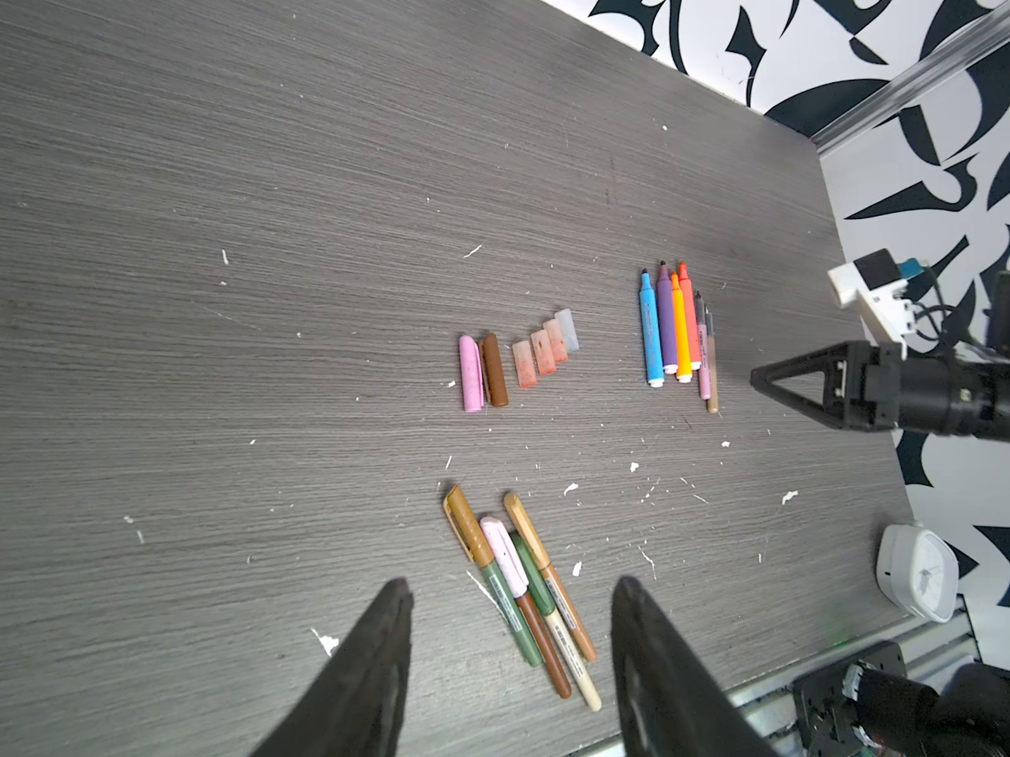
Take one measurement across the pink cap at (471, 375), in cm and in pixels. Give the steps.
Physical size ≈ 5.9 cm
Endpoints: (468, 336), (474, 413)
Size in the image = √((474 − 468)² + (413 − 336)²) = 77 px
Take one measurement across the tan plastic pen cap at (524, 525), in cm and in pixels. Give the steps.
Physical size ≈ 6.0 cm
Endpoints: (507, 494), (547, 565)
Size in the image = √((547 − 507)² + (565 − 494)²) = 81 px
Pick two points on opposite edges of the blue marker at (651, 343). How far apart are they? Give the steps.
Physical size ≈ 12.2 cm
Endpoints: (644, 269), (656, 387)
Size in the image = √((656 − 644)² + (387 − 269)²) = 119 px
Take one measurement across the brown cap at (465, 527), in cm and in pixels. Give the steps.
Physical size ≈ 5.8 cm
Endpoints: (448, 492), (485, 566)
Size in the image = √((485 − 448)² + (566 − 492)²) = 83 px
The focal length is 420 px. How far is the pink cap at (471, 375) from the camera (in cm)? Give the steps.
Depth = focal length × physical size ÷ size in the image = 420 × 5.9 ÷ 77 = 32.2 cm
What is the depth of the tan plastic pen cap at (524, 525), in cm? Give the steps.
Depth = focal length × physical size ÷ size in the image = 420 × 6.0 ÷ 81 = 31.1 cm
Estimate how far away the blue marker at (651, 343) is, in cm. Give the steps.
Depth = focal length × physical size ÷ size in the image = 420 × 12.2 ÷ 119 = 43.1 cm
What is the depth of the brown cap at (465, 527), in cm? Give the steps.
Depth = focal length × physical size ÷ size in the image = 420 × 5.8 ÷ 83 = 29.3 cm
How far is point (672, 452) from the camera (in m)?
0.433
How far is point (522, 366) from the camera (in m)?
0.366
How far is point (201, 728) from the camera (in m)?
0.232
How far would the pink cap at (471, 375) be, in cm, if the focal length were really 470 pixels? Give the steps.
Depth = focal length × physical size ÷ size in the image = 470 × 5.9 ÷ 77 = 36.0 cm
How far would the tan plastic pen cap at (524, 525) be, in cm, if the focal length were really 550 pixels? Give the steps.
Depth = focal length × physical size ÷ size in the image = 550 × 6.0 ÷ 81 = 40.7 cm
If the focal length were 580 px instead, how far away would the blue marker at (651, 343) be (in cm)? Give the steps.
Depth = focal length × physical size ÷ size in the image = 580 × 12.2 ÷ 119 = 59.5 cm
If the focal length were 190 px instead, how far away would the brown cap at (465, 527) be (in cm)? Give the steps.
Depth = focal length × physical size ÷ size in the image = 190 × 5.8 ÷ 83 = 13.3 cm
